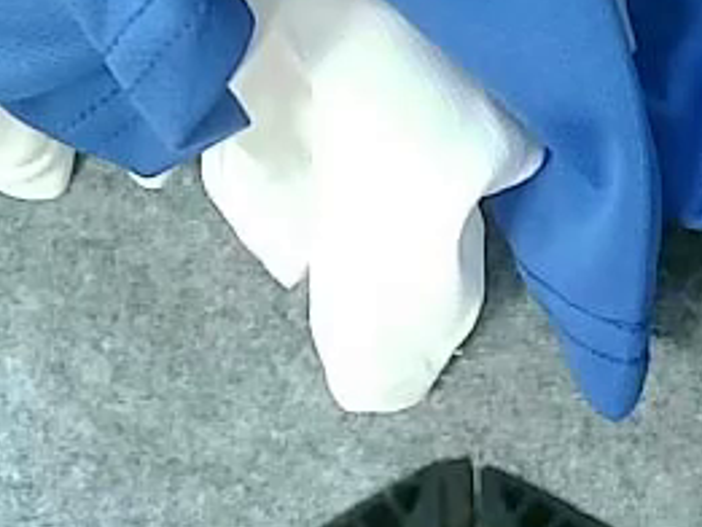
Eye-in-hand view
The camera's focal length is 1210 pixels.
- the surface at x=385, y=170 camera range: 220 mm
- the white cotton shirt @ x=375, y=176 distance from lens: 221 mm
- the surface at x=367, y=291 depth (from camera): 230 mm
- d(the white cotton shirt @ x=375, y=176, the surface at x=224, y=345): 79 mm
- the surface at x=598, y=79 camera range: 194 mm
